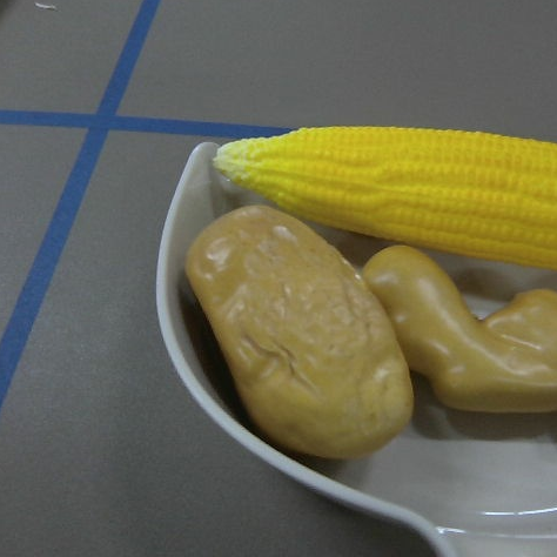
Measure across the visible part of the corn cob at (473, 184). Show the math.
Actual size ≈ 4.5 cm
Edge pixels: (464, 254), (480, 133)
Apparent size = sqrt((480 - 464)^2 + (254 - 133)^2) = 122 px
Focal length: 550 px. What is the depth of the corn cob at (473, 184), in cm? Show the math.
Distance from the camera = focal length * actual size / apparent size = 550 * 4.5 / 122 = 20.3 cm
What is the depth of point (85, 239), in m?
0.240
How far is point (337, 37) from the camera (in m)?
0.319
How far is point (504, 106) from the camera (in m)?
0.296
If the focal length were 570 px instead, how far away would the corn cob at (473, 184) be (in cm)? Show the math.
Distance from the camera = focal length * actual size / apparent size = 570 * 4.5 / 122 = 21.0 cm
